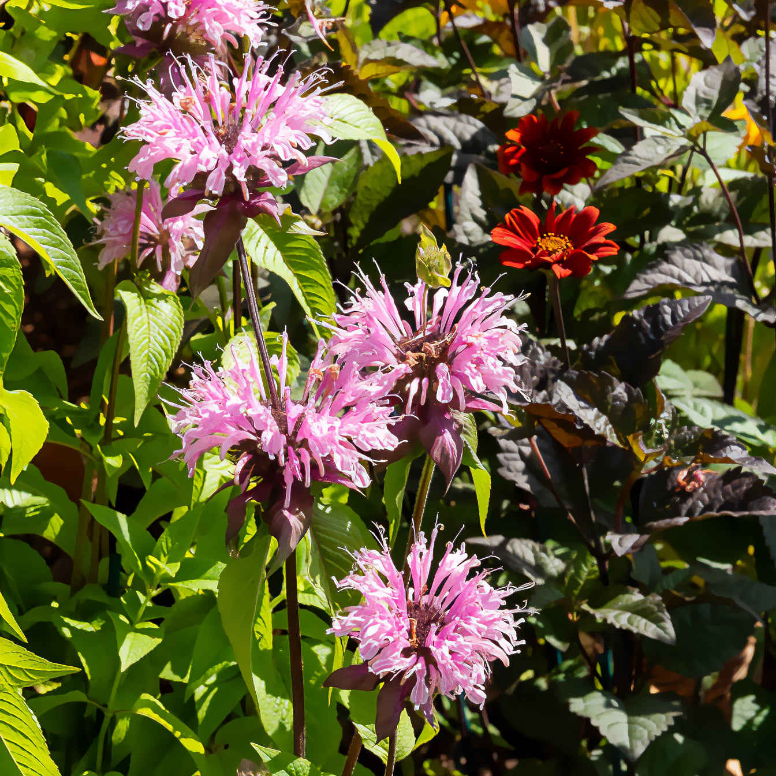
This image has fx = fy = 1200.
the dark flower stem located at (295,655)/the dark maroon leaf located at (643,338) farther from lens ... the dark maroon leaf
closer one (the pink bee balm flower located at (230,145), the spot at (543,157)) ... the pink bee balm flower located at (230,145)
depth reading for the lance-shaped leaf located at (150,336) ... 390 mm
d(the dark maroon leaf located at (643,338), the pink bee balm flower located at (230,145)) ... 208 mm
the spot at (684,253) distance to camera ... 531 mm
